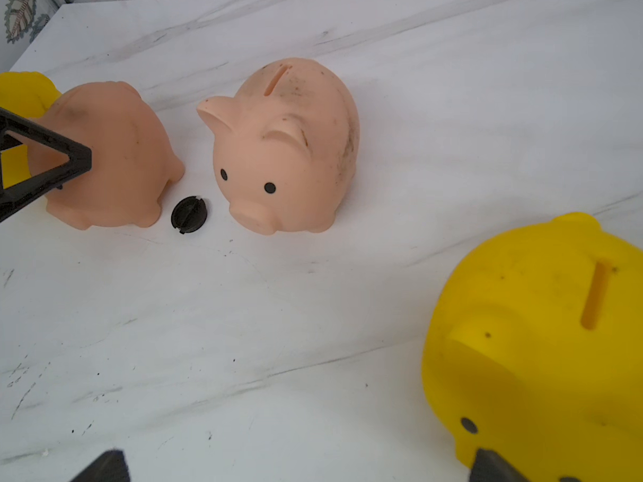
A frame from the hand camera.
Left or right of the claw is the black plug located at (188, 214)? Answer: left
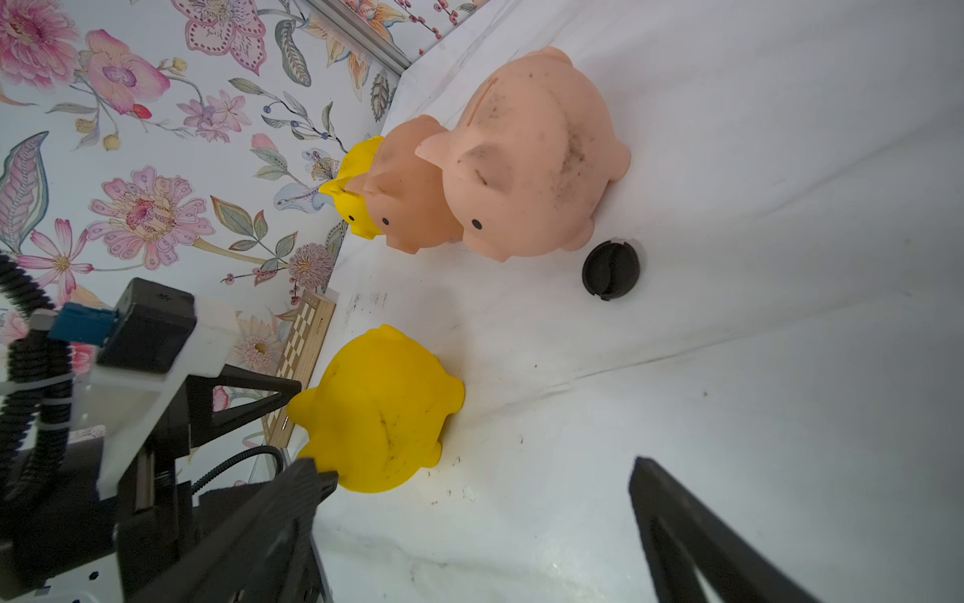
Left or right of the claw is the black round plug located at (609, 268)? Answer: right
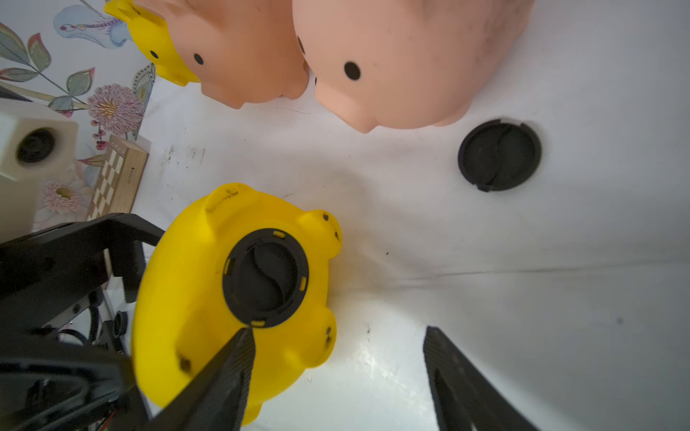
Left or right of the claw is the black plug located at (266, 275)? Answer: left
